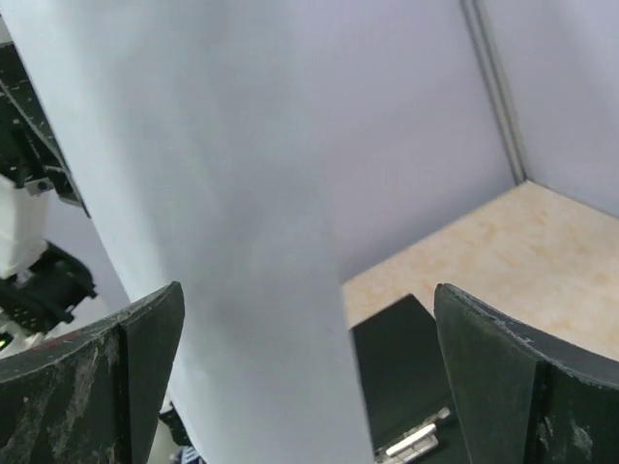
From where this photo was taken, how far away is the surface at x=217, y=406 (mm)? Answer in a sentence.
It's 187 mm away.

In this picture, how far from the camera is the surface at x=617, y=221 (mm)? Tell me briefly.
Looks like 684 mm.

Does the surface at x=469, y=363 lie beyond 200 mm of the camera?
No.

What is the distance between the camera and the surface at x=574, y=250 (mm)? Tell me briefly.
Around 681 mm.

